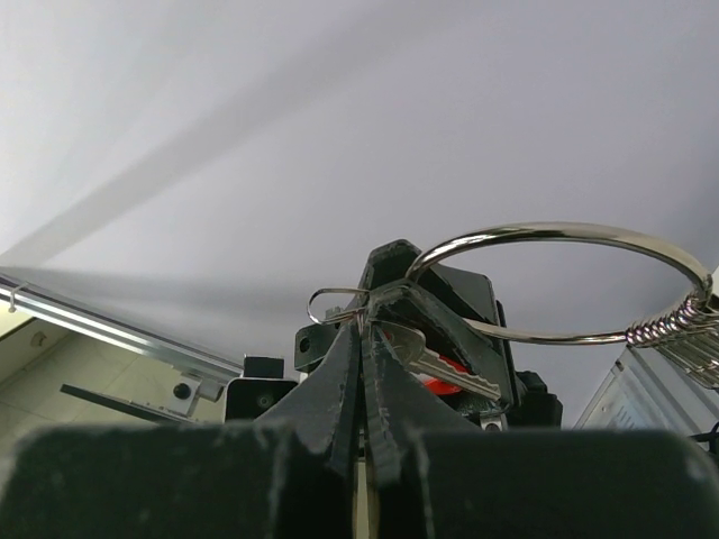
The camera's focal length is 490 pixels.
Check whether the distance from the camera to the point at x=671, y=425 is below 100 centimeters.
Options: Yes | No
Yes
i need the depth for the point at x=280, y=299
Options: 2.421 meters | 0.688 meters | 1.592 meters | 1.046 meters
0.688 meters
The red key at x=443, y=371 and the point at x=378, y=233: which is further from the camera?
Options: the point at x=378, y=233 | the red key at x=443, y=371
the point at x=378, y=233
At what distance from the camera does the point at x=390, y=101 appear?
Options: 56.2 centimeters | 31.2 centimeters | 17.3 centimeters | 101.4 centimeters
56.2 centimeters
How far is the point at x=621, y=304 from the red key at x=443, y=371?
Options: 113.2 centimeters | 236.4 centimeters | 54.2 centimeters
54.2 centimeters
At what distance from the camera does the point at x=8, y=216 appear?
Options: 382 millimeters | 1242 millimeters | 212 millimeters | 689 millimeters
689 millimeters
